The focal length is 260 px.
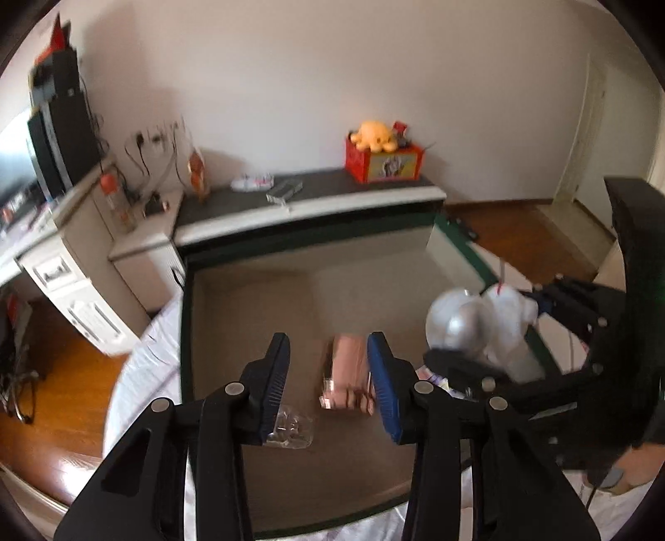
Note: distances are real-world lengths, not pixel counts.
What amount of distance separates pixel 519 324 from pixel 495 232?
1.87 meters

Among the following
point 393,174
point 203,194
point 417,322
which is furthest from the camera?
point 393,174

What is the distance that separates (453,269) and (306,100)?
101.7 centimetres

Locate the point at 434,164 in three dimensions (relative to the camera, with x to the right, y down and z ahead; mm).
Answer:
(656, -665, 1362)

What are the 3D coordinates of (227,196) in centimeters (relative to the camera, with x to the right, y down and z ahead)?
(-41.9, -32.7, 100.1)

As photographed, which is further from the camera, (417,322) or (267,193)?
(267,193)

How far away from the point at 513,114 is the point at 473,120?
465 millimetres

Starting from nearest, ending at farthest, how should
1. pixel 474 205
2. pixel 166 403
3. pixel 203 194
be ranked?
1. pixel 166 403
2. pixel 203 194
3. pixel 474 205

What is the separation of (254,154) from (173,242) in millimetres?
535

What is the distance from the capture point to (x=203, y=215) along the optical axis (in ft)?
2.99

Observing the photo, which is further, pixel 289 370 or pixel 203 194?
pixel 203 194

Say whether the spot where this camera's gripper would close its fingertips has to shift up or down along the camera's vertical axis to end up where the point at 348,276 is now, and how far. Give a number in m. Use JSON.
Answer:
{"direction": "up", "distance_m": 0.032}

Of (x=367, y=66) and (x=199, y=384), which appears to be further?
(x=367, y=66)

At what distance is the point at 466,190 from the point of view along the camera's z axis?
1.59m

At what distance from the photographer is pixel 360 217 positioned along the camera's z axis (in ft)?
3.32

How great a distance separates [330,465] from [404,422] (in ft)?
0.42

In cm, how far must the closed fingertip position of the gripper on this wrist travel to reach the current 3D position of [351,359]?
5.8

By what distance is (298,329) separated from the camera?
0.763ft

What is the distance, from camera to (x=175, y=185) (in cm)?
97.9

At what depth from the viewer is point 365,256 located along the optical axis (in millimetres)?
280

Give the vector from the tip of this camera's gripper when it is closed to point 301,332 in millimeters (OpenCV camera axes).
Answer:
(-23, 19, 100)

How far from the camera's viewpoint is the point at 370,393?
0.545 feet

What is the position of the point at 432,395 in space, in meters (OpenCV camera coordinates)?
(0.035, 0.040, 0.072)

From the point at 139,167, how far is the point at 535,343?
1.33 m

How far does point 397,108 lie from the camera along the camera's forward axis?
1056 millimetres

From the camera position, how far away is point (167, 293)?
0.94 meters

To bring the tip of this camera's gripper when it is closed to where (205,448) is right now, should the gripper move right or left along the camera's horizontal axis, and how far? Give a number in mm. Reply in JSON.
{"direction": "left", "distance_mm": 30}
